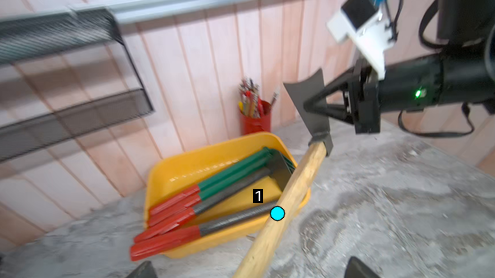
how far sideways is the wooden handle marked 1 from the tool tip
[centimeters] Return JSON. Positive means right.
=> {"right_cm": 3.3}
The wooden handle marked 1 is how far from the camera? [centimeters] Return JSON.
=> {"estimate_cm": 23.0}
